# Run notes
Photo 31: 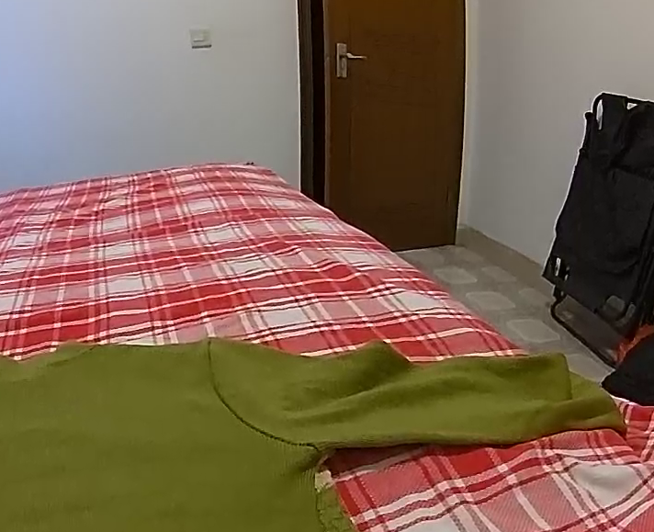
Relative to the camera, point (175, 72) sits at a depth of 2.3 m.
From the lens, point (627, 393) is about 1.5 m away.
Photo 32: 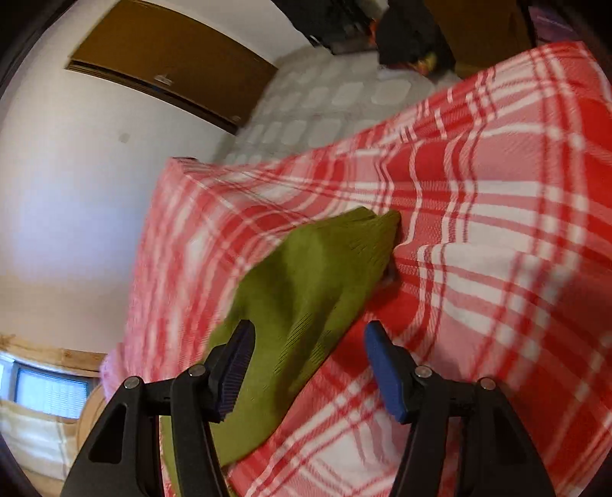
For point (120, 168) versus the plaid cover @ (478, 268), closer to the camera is the plaid cover @ (478, 268).
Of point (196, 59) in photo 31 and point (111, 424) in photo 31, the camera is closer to point (111, 424) in photo 31.
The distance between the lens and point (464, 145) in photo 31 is 3.0 m.
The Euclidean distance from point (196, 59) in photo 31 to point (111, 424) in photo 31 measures 2.2 m.
